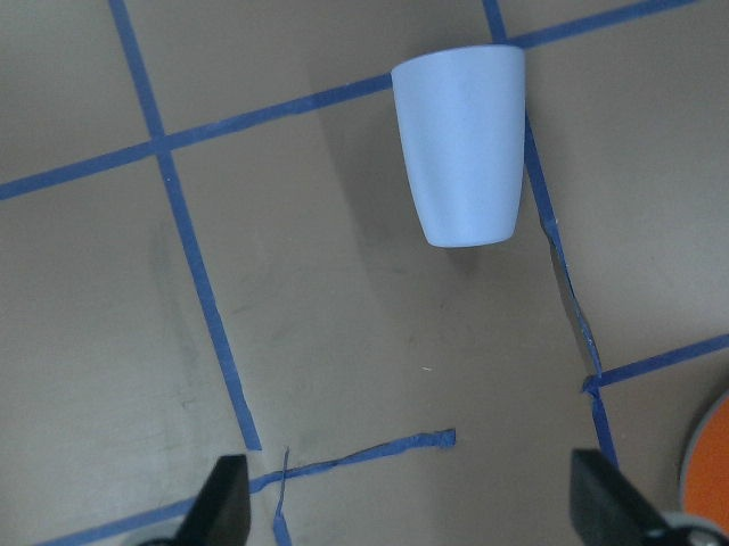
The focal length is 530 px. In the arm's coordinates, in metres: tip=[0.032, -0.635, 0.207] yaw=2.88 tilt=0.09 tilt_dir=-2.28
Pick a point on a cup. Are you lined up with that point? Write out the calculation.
Cup: at (459, 97)
Spot straight below the gripper: (374, 355)
Offset right in the image ≈ 0.047 m
Offset up in the image ≈ 0.153 m
Image right, in the arm's axes = (cos(yaw), sin(yaw)) = (cos(2.88), sin(2.88)) = (-0.966, 0.259)
Image up, in the arm's axes = (-sin(yaw), cos(yaw)) = (-0.259, -0.966)
Move = offset right * image right + offset up * image up = 0.047 * (-0.966, 0.259) + 0.153 * (-0.259, -0.966) = (-0.085, -0.136) m
Target = tip + move = (0.032, -0.635) + (-0.085, -0.136) = (-0.053, -0.771) m
Length of the move = sqrt((-0.085)^2 + (-0.136)^2) = 0.160 m
Lined up (within 0.02 m)? 0.160 >= 0.02, so no
